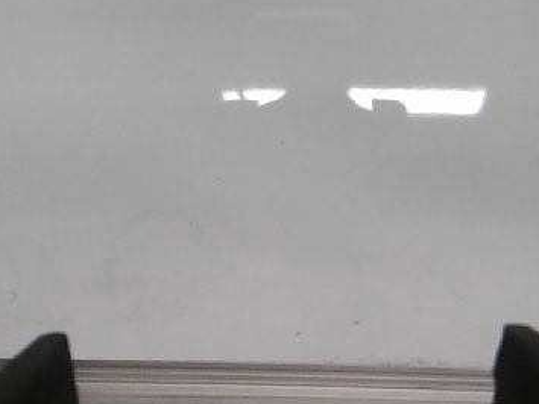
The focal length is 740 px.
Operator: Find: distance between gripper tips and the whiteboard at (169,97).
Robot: 163mm
